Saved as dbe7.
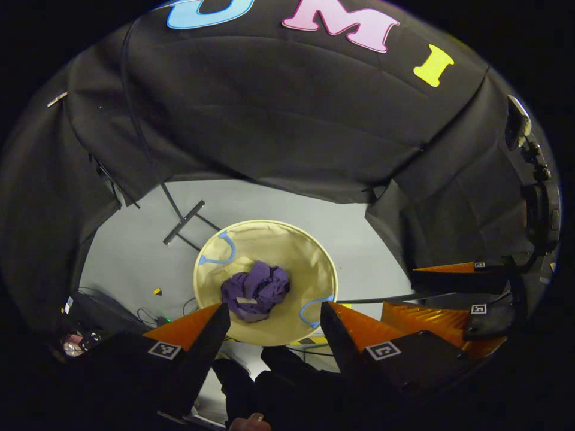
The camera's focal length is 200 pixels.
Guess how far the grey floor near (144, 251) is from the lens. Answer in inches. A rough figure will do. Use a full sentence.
The distance between the lens and the grey floor near (144, 251) is 31 inches.

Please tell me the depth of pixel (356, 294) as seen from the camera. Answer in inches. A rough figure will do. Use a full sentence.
The range from the camera to pixel (356, 294) is 35 inches.

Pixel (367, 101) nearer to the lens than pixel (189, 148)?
yes

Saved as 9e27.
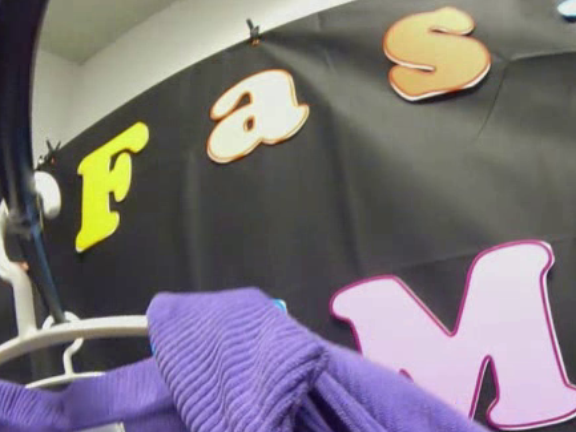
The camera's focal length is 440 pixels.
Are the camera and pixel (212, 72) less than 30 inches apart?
no

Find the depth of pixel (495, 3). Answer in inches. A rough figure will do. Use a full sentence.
From the viewpoint of this photo, pixel (495, 3) is 28 inches away.

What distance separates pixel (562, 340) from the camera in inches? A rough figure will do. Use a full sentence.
The range from the camera to pixel (562, 340) is 17 inches.

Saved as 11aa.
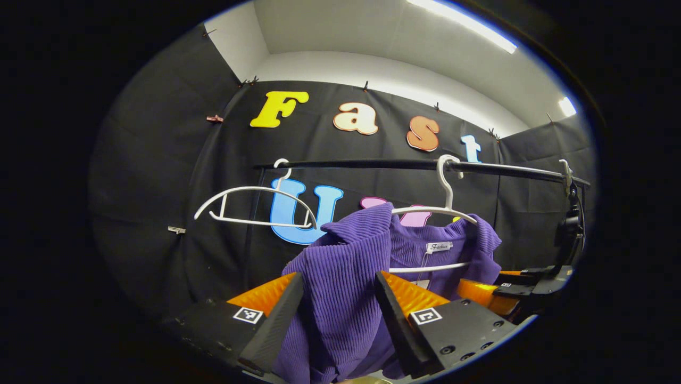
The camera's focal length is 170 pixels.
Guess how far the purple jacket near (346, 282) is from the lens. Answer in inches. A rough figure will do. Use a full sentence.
The purple jacket near (346, 282) lies at roughly 6 inches from the camera.

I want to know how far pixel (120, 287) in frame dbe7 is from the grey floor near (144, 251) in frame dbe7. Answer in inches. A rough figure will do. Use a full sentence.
Between pixel (120, 287) in frame dbe7 and the grey floor near (144, 251) in frame dbe7, the distance is 11 inches.

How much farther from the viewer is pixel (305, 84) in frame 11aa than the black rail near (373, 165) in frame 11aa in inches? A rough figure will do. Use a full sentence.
Depth-wise, pixel (305, 84) in frame 11aa exceeds the black rail near (373, 165) in frame 11aa by 22 inches.

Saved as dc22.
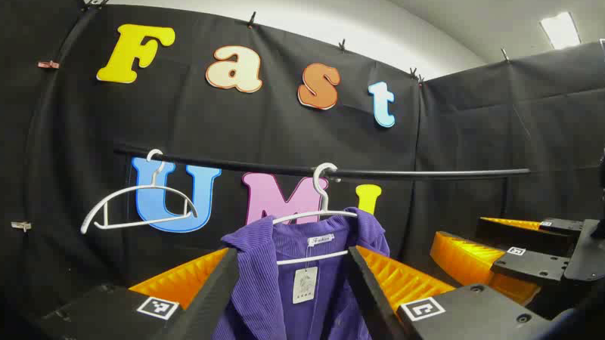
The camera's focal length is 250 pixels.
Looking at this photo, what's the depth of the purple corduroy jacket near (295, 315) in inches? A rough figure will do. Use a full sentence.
The distance between the lens and the purple corduroy jacket near (295, 315) is 16 inches.

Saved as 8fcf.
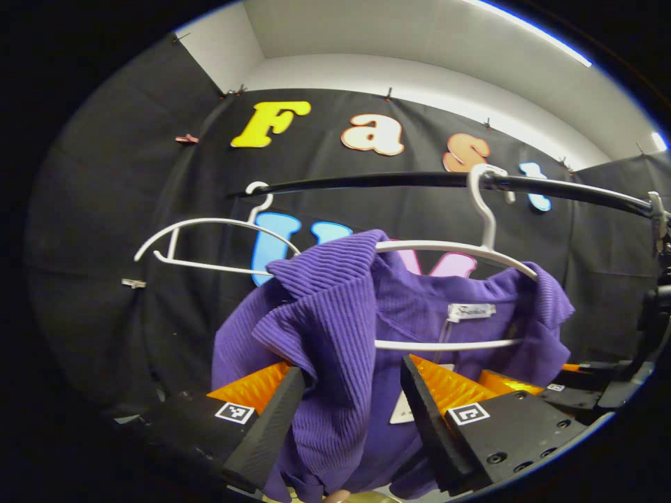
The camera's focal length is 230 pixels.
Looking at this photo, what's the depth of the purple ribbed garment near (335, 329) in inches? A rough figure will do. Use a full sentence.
The scene depth at the purple ribbed garment near (335, 329) is 5 inches.

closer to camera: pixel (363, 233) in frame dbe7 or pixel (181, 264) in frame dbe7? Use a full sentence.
Between pixel (363, 233) in frame dbe7 and pixel (181, 264) in frame dbe7, the one closer to the camera is pixel (181, 264) in frame dbe7.

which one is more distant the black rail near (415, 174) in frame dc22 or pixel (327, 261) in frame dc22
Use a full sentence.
Checking the black rail near (415, 174) in frame dc22 against pixel (327, 261) in frame dc22, the farther from the camera turns out to be pixel (327, 261) in frame dc22.

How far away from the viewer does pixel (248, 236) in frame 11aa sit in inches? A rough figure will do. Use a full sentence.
Relative to the camera, pixel (248, 236) in frame 11aa sits at a depth of 18 inches.

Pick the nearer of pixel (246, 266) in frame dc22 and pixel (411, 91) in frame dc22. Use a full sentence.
The nearer to the camera, of pixel (246, 266) in frame dc22 and pixel (411, 91) in frame dc22, is pixel (246, 266) in frame dc22.

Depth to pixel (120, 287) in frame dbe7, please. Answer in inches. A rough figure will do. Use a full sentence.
The camera's distance to pixel (120, 287) in frame dbe7 comes out to 25 inches.

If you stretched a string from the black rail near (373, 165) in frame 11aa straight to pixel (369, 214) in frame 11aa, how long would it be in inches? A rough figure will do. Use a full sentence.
From the black rail near (373, 165) in frame 11aa to pixel (369, 214) in frame 11aa it is 5 inches.

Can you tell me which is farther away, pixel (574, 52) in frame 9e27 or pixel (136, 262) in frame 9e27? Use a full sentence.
Between pixel (574, 52) in frame 9e27 and pixel (136, 262) in frame 9e27, the object deeper in the scene is pixel (136, 262) in frame 9e27.

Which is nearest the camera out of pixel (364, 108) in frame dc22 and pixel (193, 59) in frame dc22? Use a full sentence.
Between pixel (364, 108) in frame dc22 and pixel (193, 59) in frame dc22, the lens is nearest to pixel (193, 59) in frame dc22.

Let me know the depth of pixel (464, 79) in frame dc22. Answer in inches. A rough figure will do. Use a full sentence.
Looking through the camera, pixel (464, 79) in frame dc22 is about 36 inches away.

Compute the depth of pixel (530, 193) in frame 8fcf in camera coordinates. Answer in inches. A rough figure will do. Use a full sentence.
From where the picture was taken, pixel (530, 193) in frame 8fcf is about 5 inches away.

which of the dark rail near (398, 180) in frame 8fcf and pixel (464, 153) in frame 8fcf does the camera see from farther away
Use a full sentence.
Of the dark rail near (398, 180) in frame 8fcf and pixel (464, 153) in frame 8fcf, the one with the larger depth is pixel (464, 153) in frame 8fcf.

